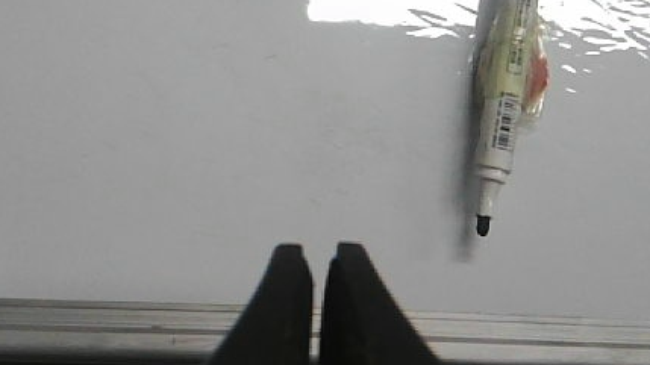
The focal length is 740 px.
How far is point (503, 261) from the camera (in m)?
0.308
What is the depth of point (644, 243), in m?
0.313
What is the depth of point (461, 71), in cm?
34.3
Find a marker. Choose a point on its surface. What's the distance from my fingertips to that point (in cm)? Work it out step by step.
Where the fingertips would meet: pixel (319, 297), depth ~ 11.6 cm
Marker: pixel (500, 73), depth ~ 32.5 cm
Ahead = object depth - fingertip depth = 32.5 - 11.6 = 20.9 cm
Right of the fingertips ~ 7.8 cm
Down from the fingertips ~ -3.8 cm
Distance = sqrt(ahead**2 + right**2 + down**2) = sqrt(20.9**2 + 7.8**2 + (-3.8)**2) = 22.6 cm
